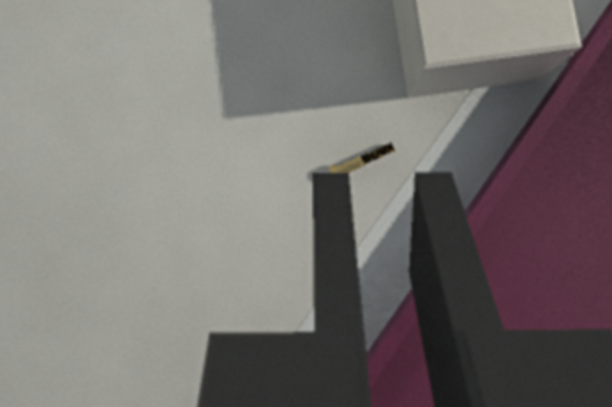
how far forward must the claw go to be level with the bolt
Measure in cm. about 7.3 cm
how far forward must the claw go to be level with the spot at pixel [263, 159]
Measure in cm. about 7.7 cm
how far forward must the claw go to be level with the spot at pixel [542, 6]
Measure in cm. about 6.4 cm
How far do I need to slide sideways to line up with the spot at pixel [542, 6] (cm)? right by 4.1 cm
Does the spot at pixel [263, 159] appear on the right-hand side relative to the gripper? no
